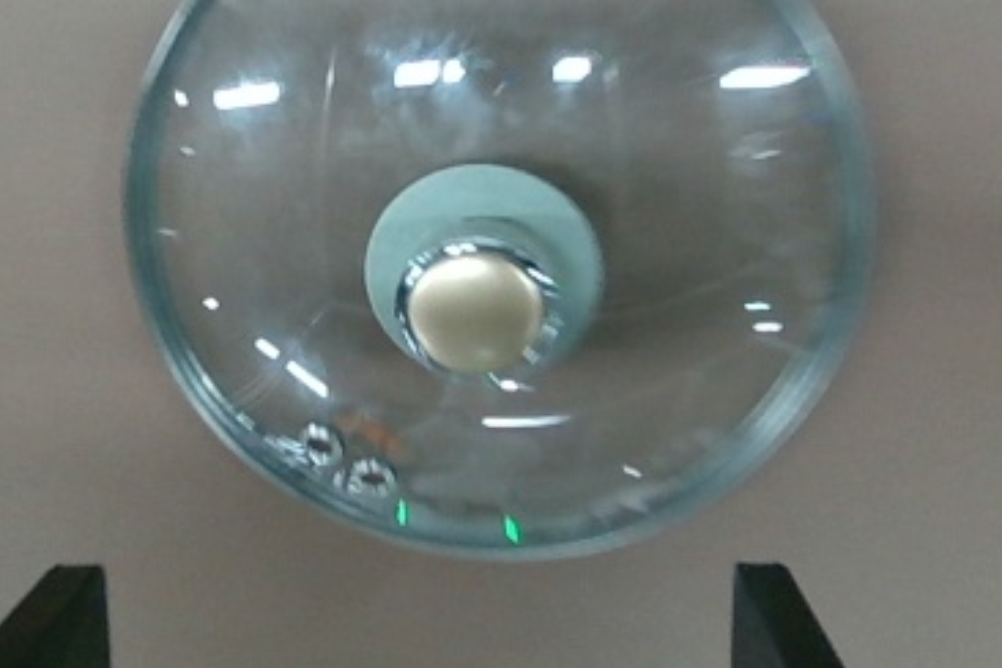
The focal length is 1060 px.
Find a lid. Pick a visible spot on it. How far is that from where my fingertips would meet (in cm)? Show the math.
Where the fingertips would meet: pixel (423, 588), depth ≈ 16.4 cm
Lid: pixel (496, 214), depth ≈ 29.8 cm
Ahead = object depth - fingertip depth = 29.8 - 16.4 = 13.4 cm
Right of the fingertips ≈ 1.2 cm
Down from the fingertips ≈ -5.4 cm
Distance = sqrt(ahead^2 + right^2 + down^2) = sqrt(13.4^2 + 1.2^2 + (-5.4)^2) = 14.5 cm
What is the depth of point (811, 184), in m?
0.327
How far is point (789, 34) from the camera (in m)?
0.315
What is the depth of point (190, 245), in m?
0.343
